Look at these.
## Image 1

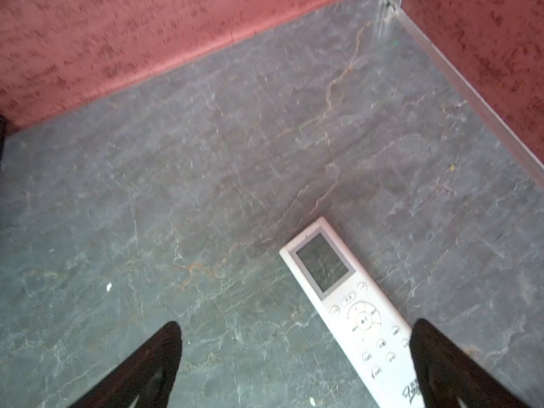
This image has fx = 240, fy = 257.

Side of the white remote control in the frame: right.
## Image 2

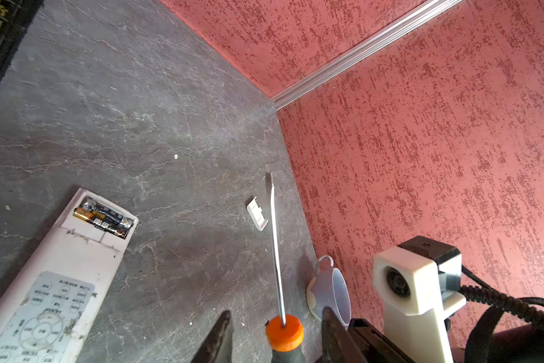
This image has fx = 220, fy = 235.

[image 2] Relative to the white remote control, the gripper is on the right.
